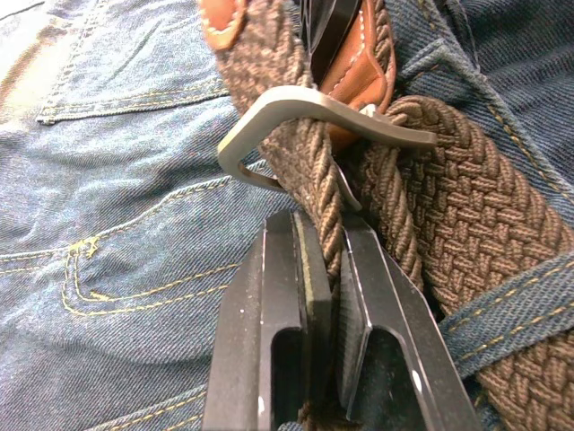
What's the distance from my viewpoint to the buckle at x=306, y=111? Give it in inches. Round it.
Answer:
about 3 inches
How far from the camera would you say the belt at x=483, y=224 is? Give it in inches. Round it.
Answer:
about 3 inches
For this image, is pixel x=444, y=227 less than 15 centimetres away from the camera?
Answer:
yep
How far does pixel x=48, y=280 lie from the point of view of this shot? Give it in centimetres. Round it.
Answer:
about 16 centimetres
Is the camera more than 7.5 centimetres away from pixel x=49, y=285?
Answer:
yep
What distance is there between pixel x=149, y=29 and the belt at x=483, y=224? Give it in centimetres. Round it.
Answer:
about 24 centimetres
